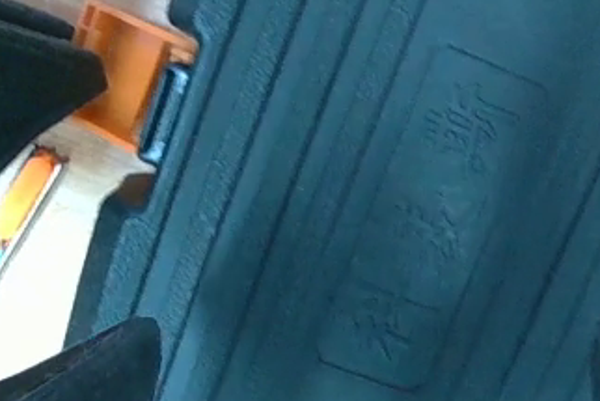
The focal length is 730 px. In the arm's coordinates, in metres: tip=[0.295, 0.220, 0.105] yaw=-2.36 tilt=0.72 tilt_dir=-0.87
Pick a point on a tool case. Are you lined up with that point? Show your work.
Tool case: pixel (502, 34)
Spot straight below the gripper: (368, 314)
Error right in the image ≈ 0.030 m
Error up in the image ≈ 0.064 m
Image right, in the arm's axes = (cos(yaw), sin(yaw)) = (cos(-2.36), sin(-2.36)) = (-0.710, -0.704)
Image up, in the arm's axes = (-sin(yaw), cos(yaw)) = (0.704, -0.710)
Move = error right × image right + error up × image up = 0.030 × (-0.710, -0.704) + 0.064 × (0.704, -0.710) = (0.024, -0.067) m
Target = tip + move = (0.295, 0.220) + (0.024, -0.067) = (0.319, 0.153) m
Distance to move = √(0.024² + (-0.067)²) = 0.071 m
Lined up (within 0.02 m)? 0.071 ≥ 0.02, so no
